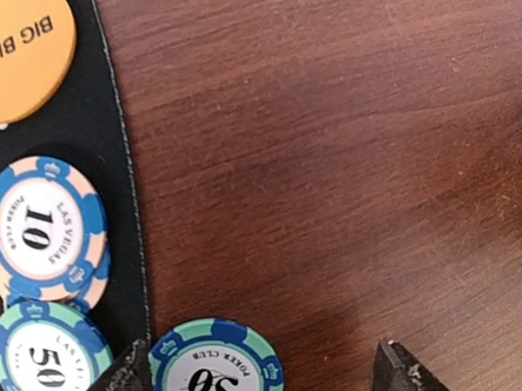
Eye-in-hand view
Please check if the fingers are aligned to the orange Big Blind button within 0.05 meters.
A: Yes B: No
B
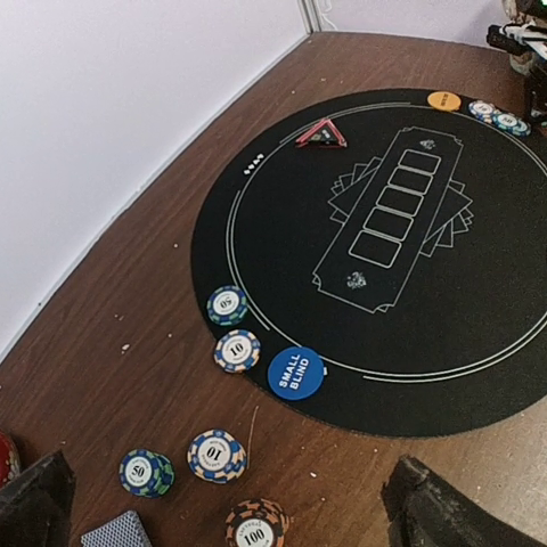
Please check if the fingers are aligned to the teal poker chip at <228, 301> within 0.033 meters.
A: Yes B: No
B
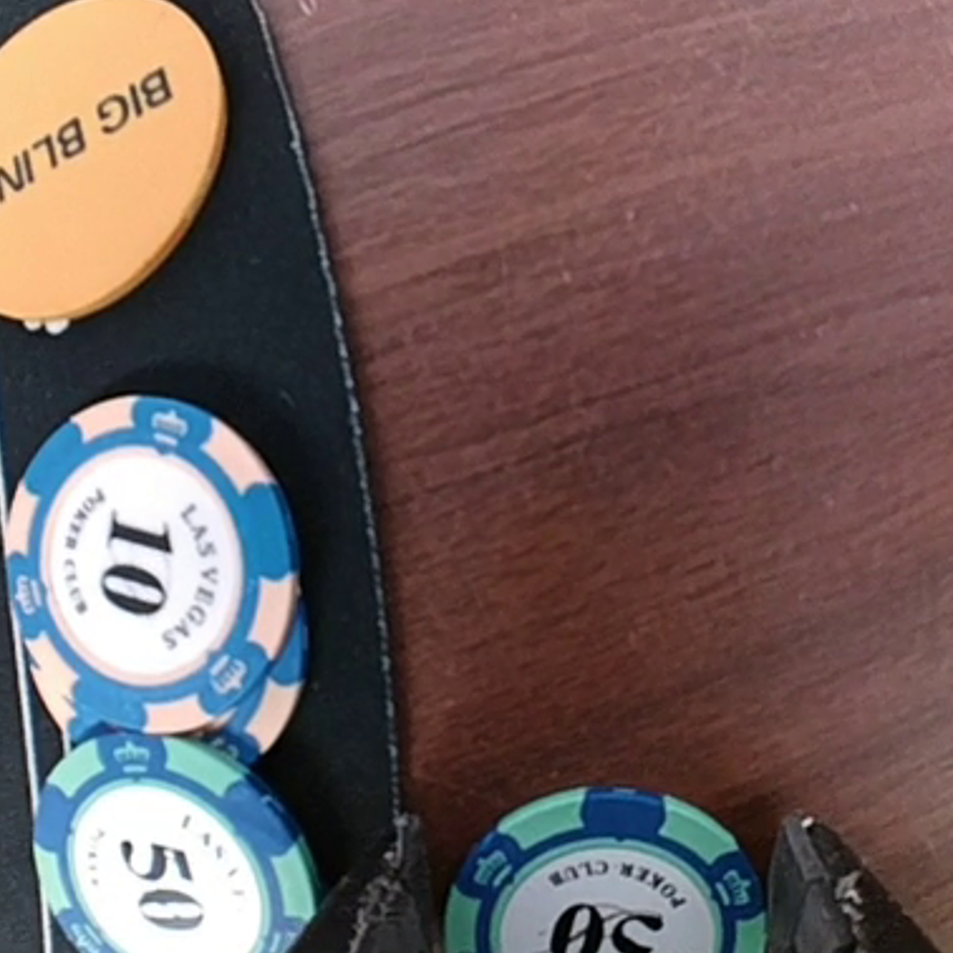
Please check if the fingers are aligned to the orange Big Blind button within 0.043 meters.
A: Yes B: No
B
